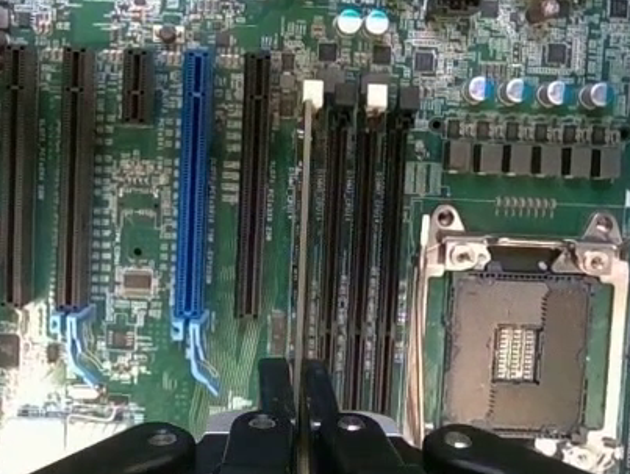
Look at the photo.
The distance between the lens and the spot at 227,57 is 21 cm.
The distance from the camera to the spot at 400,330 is 22 cm.
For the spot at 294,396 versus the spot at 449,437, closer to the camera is the spot at 449,437.
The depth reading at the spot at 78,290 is 20 cm.
